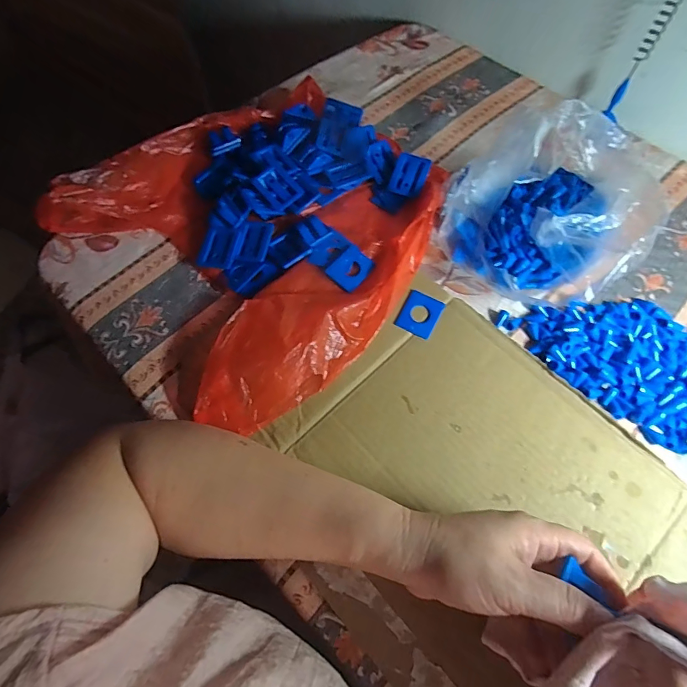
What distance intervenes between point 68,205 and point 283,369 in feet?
0.874

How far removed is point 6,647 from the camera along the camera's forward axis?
0.155 meters

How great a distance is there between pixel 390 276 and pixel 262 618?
28.4 cm

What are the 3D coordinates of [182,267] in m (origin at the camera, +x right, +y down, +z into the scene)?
(-0.162, -0.076, 0.416)

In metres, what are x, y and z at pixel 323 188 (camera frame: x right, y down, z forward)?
(-0.022, -0.168, 0.450)

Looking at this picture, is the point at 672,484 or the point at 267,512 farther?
the point at 672,484

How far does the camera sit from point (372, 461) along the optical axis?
0.326 meters

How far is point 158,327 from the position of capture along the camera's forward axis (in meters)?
0.390

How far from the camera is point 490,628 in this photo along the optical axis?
10.82 inches

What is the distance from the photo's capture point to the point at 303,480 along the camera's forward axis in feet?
0.874

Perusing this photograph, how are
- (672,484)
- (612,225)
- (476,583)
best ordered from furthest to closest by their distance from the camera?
(612,225)
(672,484)
(476,583)

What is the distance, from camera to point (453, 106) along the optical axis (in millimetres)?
518

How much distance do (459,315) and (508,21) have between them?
42.9 cm

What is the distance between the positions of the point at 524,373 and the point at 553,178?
0.217 meters

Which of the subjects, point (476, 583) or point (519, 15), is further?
point (519, 15)

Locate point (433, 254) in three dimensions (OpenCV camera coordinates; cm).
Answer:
(9.1, -8.9, 41.6)

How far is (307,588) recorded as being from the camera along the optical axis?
297mm

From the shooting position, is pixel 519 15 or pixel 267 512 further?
pixel 519 15

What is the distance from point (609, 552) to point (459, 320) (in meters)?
0.208

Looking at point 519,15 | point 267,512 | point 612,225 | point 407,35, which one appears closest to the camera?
point 267,512

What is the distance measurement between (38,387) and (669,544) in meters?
1.116

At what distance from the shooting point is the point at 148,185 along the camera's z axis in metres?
0.452

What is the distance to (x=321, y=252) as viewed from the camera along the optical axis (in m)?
0.404
